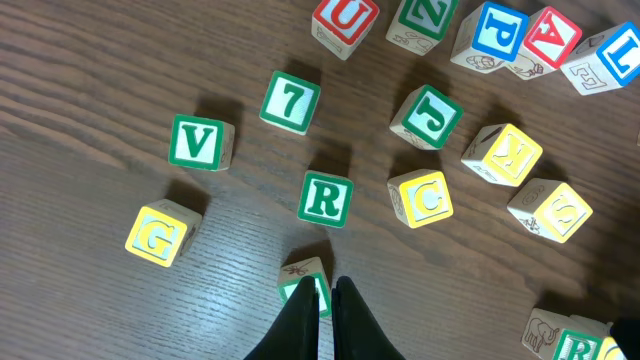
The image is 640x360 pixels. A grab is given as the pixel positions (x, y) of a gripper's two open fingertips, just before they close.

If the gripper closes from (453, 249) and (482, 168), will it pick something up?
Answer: No

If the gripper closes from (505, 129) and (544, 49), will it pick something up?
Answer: No

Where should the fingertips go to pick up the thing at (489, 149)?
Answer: [[480, 193], [509, 119]]

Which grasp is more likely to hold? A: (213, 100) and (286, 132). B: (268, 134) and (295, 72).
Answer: B

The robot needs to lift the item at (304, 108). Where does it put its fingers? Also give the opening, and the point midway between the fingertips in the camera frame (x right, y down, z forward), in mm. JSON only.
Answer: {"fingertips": [[254, 94], [328, 121]], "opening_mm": 52, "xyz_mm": [-20, -48, 215]}

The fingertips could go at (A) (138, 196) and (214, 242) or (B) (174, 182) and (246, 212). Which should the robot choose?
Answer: A

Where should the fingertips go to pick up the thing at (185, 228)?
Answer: [[136, 211], [208, 243]]

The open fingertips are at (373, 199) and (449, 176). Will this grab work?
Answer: Yes

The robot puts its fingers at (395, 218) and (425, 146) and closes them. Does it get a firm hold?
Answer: No

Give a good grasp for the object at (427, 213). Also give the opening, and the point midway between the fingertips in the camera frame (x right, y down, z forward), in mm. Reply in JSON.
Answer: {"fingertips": [[377, 206], [448, 182]], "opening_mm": 52, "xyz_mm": [63, 10, 225]}

